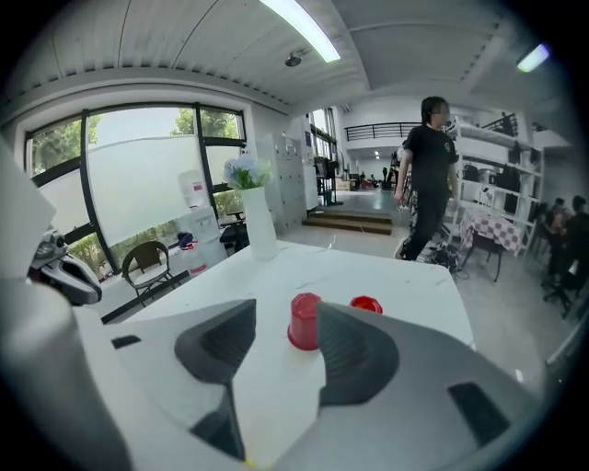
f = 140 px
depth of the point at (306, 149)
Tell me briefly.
343 centimeters.
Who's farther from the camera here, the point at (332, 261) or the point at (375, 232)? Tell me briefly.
The point at (375, 232) sits farther back.
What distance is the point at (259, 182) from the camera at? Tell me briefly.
About 39 centimeters.
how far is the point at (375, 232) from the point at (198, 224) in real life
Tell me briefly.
The distance is about 275 centimeters.
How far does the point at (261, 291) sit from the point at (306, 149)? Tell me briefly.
Straight line: 403 centimeters.
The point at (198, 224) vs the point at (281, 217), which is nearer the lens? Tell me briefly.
That would be the point at (198, 224).
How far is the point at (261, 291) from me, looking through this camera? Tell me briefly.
Maybe 33 centimeters.
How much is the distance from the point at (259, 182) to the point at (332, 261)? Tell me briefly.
That's roughly 32 centimeters.
